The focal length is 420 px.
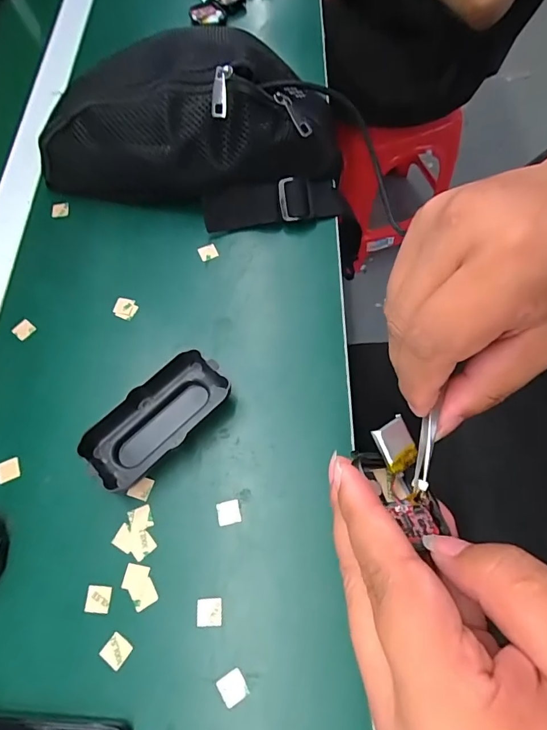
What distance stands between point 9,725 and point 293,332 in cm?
31.4

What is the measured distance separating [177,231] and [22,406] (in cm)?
19.9

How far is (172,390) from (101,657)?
177 mm

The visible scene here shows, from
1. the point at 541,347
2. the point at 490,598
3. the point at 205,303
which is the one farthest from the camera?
the point at 205,303

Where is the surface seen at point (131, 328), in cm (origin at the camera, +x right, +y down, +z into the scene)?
(-12.1, -3.1, 36.2)

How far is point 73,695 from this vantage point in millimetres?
255

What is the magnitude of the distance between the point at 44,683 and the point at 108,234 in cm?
35.0

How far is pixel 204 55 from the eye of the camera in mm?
350

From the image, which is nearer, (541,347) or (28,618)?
(541,347)

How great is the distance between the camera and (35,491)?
12.18 inches

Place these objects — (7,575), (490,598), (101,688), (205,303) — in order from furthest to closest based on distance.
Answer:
(205,303)
(7,575)
(101,688)
(490,598)

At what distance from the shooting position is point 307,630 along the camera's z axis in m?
0.27

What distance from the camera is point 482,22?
53.8 cm

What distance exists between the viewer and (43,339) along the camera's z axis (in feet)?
1.19

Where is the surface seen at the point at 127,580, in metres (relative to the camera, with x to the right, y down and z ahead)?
(-0.097, 0.144, 0.282)

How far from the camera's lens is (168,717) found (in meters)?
0.25

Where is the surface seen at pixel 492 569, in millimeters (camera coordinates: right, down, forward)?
(71, 66, 136)

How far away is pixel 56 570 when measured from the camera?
0.28 meters

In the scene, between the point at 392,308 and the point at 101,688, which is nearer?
the point at 392,308

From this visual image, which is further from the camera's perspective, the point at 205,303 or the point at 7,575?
the point at 205,303

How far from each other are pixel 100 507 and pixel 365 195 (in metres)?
0.98

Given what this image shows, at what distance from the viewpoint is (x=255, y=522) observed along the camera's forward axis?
29.2 centimetres

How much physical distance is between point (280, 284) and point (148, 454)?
18.1 centimetres
